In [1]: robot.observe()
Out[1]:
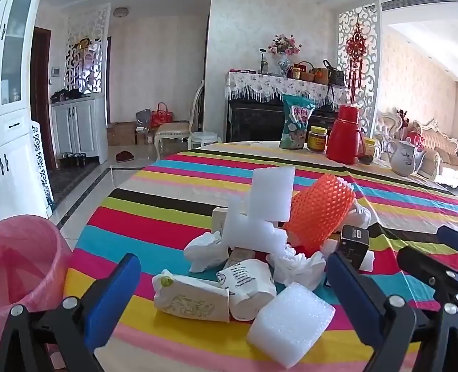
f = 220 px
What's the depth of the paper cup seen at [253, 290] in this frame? Roughly 212 mm.
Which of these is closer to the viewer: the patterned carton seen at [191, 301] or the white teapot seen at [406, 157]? The patterned carton, I think.
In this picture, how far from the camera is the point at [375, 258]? About 320 mm from the camera.
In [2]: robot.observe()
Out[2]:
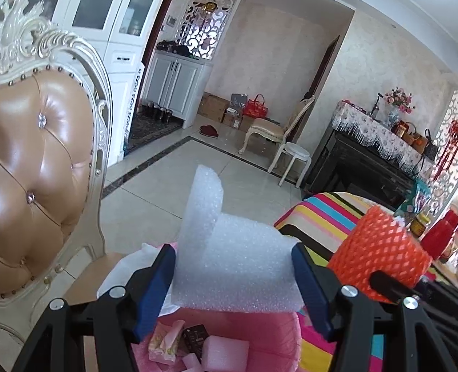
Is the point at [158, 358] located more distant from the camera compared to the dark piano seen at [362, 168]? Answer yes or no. no
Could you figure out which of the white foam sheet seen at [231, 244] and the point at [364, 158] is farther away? That would be the point at [364, 158].
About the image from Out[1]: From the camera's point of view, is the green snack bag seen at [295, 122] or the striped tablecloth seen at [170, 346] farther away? Farther: the green snack bag
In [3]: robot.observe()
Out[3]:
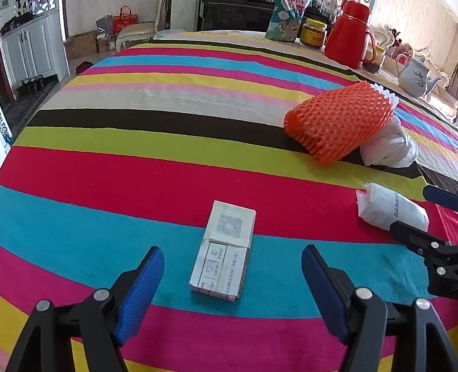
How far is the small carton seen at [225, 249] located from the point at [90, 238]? The distance is about 106 mm.
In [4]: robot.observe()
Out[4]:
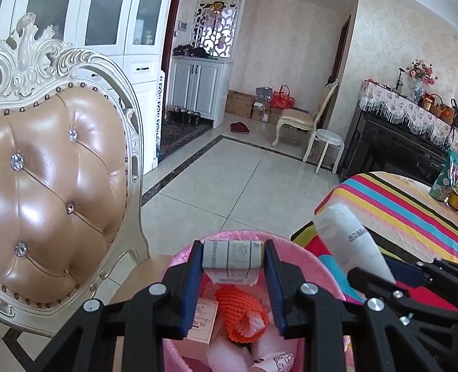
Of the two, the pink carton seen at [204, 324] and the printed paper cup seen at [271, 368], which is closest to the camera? I'd say the printed paper cup.
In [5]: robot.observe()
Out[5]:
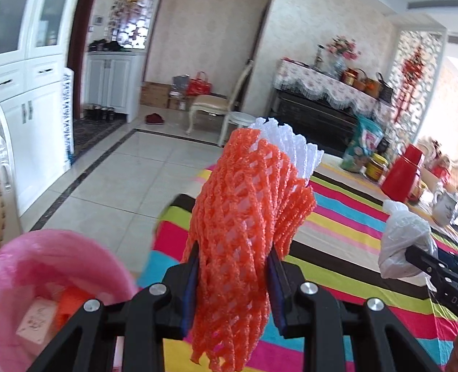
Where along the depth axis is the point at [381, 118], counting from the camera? The camera is 2229 mm from the point at [381, 118].
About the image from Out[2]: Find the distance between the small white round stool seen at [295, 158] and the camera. The depth is 2452 mm.
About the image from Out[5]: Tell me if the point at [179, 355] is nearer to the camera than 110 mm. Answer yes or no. no
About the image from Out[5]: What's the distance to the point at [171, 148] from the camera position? Maybe 2393 mm.
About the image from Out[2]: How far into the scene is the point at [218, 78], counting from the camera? I'd say 3878 mm.
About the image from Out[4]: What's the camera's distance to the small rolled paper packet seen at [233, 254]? Somewhere near 110 mm.
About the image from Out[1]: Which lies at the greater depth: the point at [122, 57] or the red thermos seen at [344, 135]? It would be the point at [122, 57].
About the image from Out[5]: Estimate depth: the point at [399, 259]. Its depth is about 180 mm.
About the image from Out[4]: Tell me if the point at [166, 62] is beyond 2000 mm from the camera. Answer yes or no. yes
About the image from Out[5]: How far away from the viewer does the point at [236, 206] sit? It's about 94 mm away.
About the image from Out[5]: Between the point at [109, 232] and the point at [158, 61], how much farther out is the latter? I'd say 2269 mm.
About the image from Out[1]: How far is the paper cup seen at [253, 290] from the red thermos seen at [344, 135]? That's roughly 788 mm.
